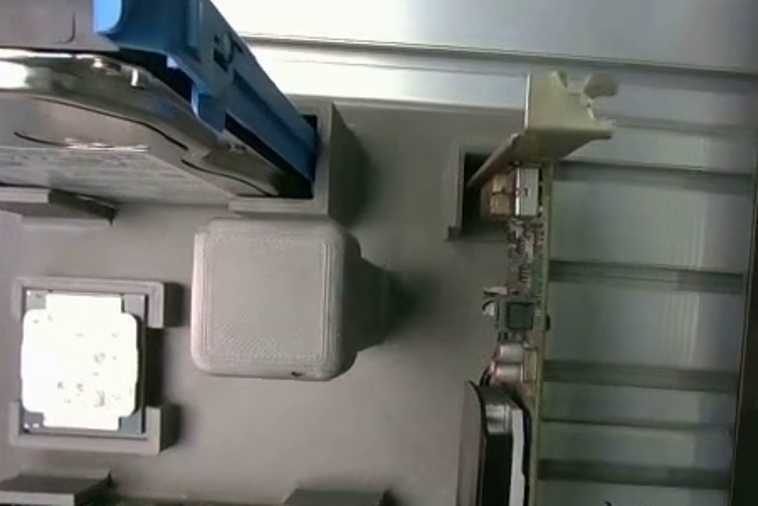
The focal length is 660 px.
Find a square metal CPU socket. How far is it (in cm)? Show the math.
Pixel: (88, 332)
Opposite edges: (91, 450), (96, 280)
Span in pixels = sqrt((96 - 91)^2 + (450 - 280)^2) = 170 px
Real span ≈ 6.4 cm
Distance from the camera = focal length * real span / span in pixels = 660 * 6.4 / 170 = 24.8 cm
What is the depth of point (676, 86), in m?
0.26
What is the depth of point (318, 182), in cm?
21.7
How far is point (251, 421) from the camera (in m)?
0.26
